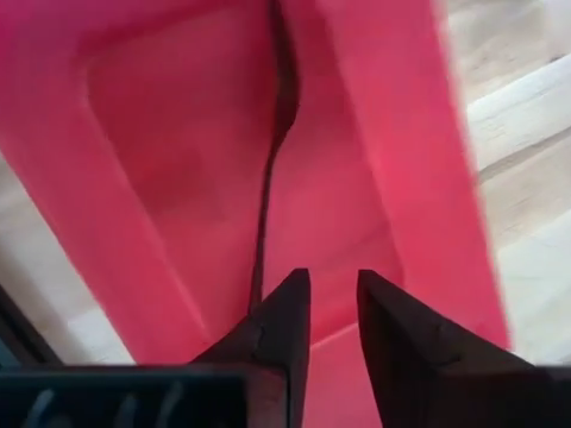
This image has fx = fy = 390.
From the lens, the red bin seen at (391, 156) is about 0.19 meters away.
The scene depth at the spot at (36, 288) is 0.17 meters.
Relative to the camera, the spot at (381, 21) sits at a depth of 0.17 meters.
In camera coordinates, the spot at (276, 212) has a depth of 0.19 meters.
The distance from the camera to the spot at (401, 331) is 0.07 meters.
The real-world distance between the spot at (193, 134) and the red bin seen at (391, 156) is approximately 0.10 meters.
Going straight from the spot at (276, 212) to the spot at (375, 148) covers 0.06 meters.
The depth of the spot at (193, 134) is 0.17 meters.
